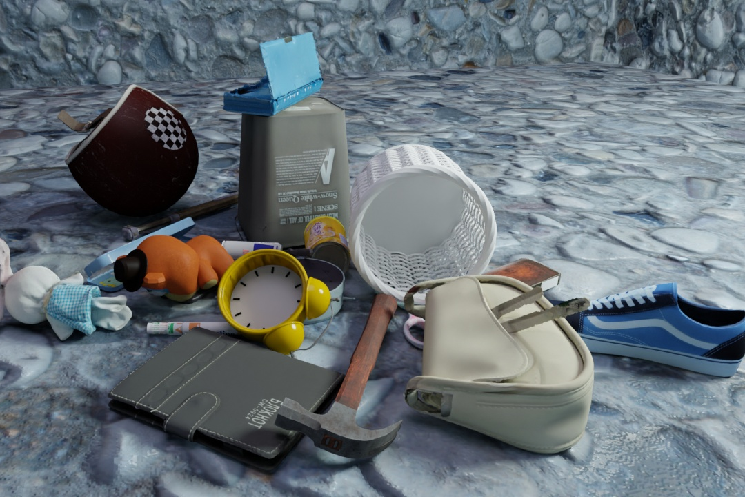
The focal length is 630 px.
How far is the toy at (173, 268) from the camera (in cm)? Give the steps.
Edge pixels: (113, 264), (232, 264)
Real size ≈ 16.3 cm
Size in pixels = 232 − 113 = 119 px
Depth = focal length × real size / size in pixels = 630 × 16.3 / 119 = 86.3 cm
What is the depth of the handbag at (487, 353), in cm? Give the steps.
Edge pixels: (408, 382), (594, 382)
Real size ≈ 20.0 cm
Size in pixels = 594 − 408 = 186 px
Depth = focal length × real size / size in pixels = 630 × 20.0 / 186 = 67.7 cm
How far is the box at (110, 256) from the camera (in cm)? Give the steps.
Edge pixels: (86, 278), (195, 224)
Real size ≈ 19.1 cm
Size in pixels = √((195 − 86)² + (278 − 224)²) = 122 px
Depth = focal length × real size / size in pixels = 630 × 19.1 / 122 = 98.6 cm
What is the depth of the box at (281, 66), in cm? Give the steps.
Edge pixels: (225, 92), (317, 91)
Real size ≈ 15.1 cm
Size in pixels = √((317 − 225)² + (92 − 91)²) = 92 px
Depth = focal length × real size / size in pixels = 630 × 15.1 / 92 = 103.4 cm
